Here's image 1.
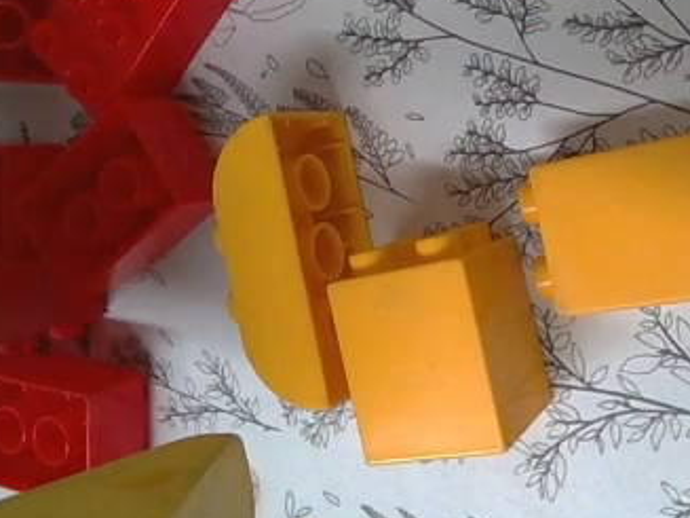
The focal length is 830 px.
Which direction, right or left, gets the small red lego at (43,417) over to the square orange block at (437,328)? right
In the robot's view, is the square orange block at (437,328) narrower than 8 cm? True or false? true
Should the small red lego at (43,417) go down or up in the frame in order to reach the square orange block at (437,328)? up
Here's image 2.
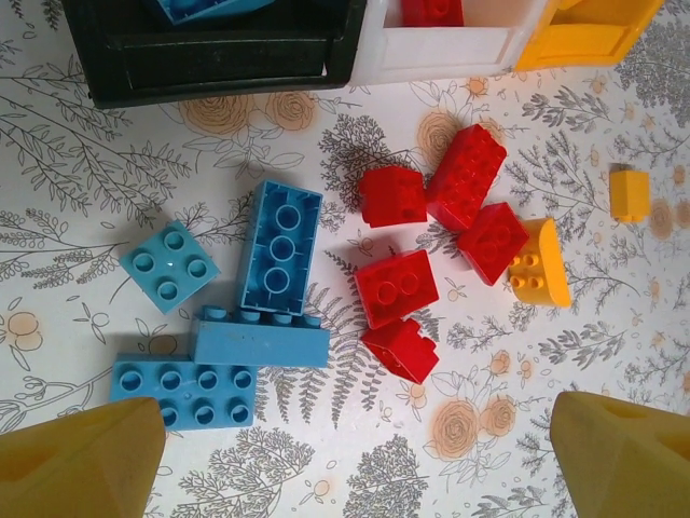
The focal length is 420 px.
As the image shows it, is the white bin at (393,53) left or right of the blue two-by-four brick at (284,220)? right
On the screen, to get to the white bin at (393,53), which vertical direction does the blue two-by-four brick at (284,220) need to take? up
